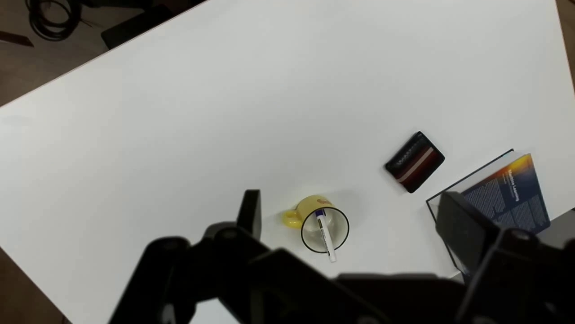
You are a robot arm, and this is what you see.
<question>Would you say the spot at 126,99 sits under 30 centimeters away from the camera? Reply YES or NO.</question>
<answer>NO</answer>
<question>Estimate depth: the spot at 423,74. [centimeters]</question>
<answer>68.1 centimeters</answer>
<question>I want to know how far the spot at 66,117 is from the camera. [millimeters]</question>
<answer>577 millimeters</answer>
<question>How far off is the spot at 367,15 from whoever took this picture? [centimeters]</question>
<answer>63.3 centimeters</answer>
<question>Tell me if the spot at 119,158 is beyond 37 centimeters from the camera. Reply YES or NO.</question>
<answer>YES</answer>
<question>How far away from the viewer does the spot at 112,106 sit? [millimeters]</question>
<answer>587 millimeters</answer>
